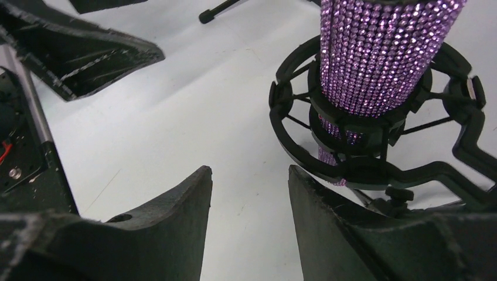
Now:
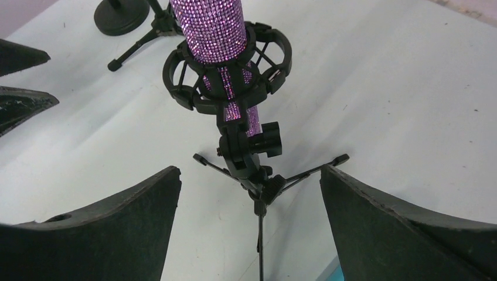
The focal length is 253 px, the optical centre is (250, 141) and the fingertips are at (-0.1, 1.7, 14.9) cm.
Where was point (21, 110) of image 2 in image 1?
[124, 62]
